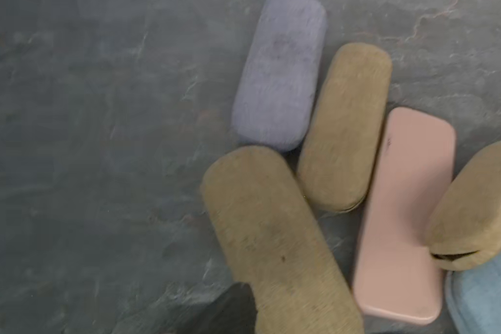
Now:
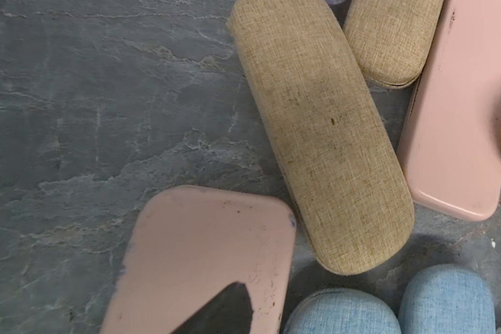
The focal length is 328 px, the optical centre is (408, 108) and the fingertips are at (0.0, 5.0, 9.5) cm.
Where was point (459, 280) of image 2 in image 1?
out of view
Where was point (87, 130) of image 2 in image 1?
[87, 298]
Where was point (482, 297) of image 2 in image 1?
out of view
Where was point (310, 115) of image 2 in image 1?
[264, 257]
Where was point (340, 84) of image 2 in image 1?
[289, 225]
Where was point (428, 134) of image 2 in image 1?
[371, 251]
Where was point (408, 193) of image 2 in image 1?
[355, 309]
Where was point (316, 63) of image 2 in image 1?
[269, 211]
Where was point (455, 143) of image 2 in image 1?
[396, 255]
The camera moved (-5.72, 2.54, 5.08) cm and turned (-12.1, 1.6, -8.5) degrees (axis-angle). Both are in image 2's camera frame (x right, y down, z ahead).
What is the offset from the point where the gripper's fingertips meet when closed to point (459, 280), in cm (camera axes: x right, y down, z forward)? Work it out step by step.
Match in image 1: out of view, so can't triangulate
Depth by eye ≈ 19.0 cm
Right of the camera ≈ 2.9 cm
Down from the camera ≈ 9.3 cm
Offset = (right, down, depth) - fingertips = (2.9, 9.3, 19.0) - (0.0, 5.0, 9.5) = (2.9, 4.3, 9.5) cm
Between the fingers? no
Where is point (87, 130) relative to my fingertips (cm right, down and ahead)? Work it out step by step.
Match in image 1: (87, 298)
Lens distortion: small, but non-square pixels can throw off triangulation
Depth by eye ≈ 16.7 cm
Right of the camera = (x - centre x) · depth / focal length = (87 - 408) · 16.7 / 328 = -16.3 cm
Down from the camera = (y - centre y) · depth / focal length = (130 - 108) · 16.7 / 328 = 1.1 cm
Offset = (right, down, depth) - fingertips = (-16.3, 1.1, 16.7) - (0.0, 5.0, 9.5) = (-16.3, -3.9, 7.2) cm
Between the fingers? no
